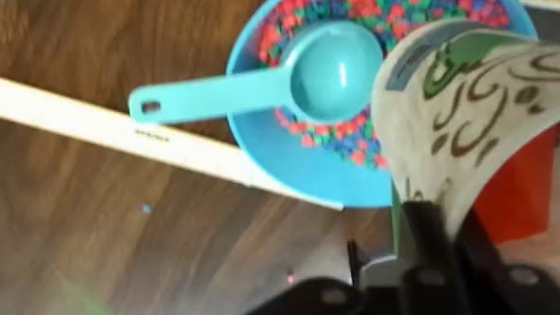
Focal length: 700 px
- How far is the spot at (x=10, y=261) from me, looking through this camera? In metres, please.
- approximately 0.587 metres
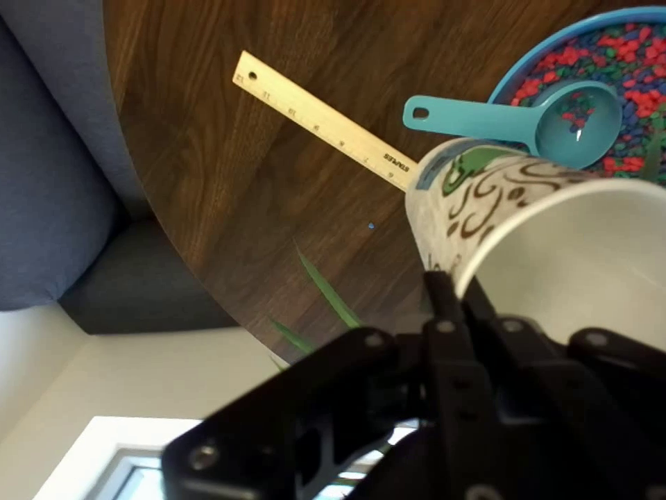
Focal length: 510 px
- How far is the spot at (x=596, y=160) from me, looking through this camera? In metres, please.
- approximately 0.354 metres
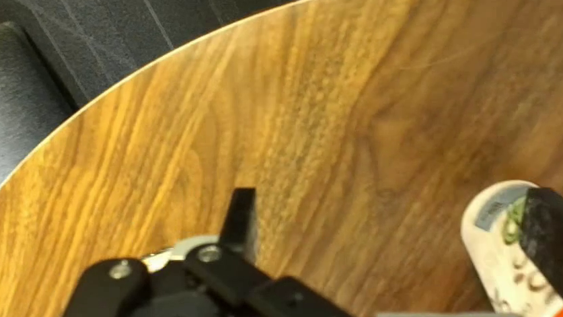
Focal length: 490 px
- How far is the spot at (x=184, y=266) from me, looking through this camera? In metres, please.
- approximately 0.112 metres
